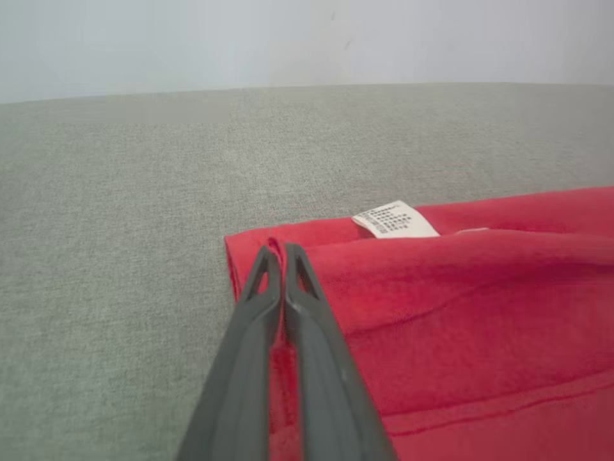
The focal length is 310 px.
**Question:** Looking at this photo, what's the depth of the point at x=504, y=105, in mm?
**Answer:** About 334 mm from the camera.

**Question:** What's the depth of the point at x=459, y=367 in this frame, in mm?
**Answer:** I'd say 128 mm.

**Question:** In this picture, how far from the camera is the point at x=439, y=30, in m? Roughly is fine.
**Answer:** I'd say 0.52 m.

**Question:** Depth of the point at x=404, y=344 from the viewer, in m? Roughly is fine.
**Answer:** 0.13 m.

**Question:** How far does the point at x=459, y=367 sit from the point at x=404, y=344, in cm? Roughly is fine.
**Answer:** About 2 cm apart.

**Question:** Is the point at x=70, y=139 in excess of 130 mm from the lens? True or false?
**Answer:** True.

